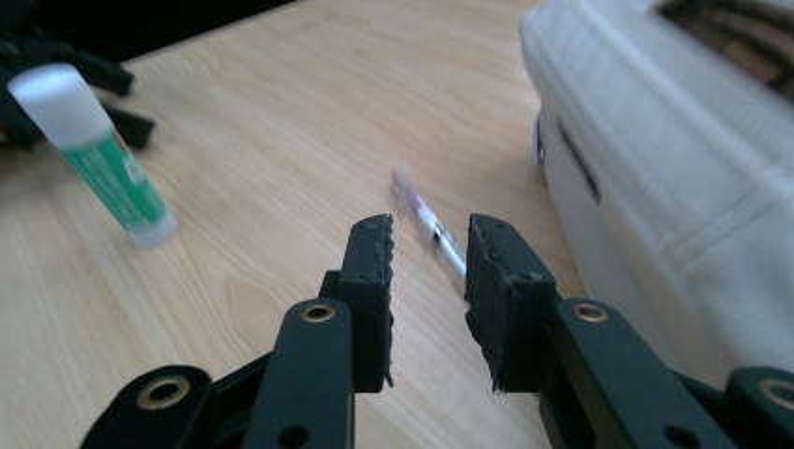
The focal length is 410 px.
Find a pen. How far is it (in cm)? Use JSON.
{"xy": [420, 206], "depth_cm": 23.1}
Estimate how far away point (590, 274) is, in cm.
18.2
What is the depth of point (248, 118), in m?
0.320
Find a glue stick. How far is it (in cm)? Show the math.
Location: (100, 148)
Edges: (75, 170), (119, 134)
Apparent size = √((119 − 75)² + (170 − 134)²) = 57 px
Actual size ≈ 2.5 cm
Depth = focal length × actual size / apparent size = 410 × 2.5 / 57 = 18.0 cm
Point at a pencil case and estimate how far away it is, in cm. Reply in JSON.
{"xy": [656, 169], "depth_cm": 10.4}
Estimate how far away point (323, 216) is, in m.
0.240
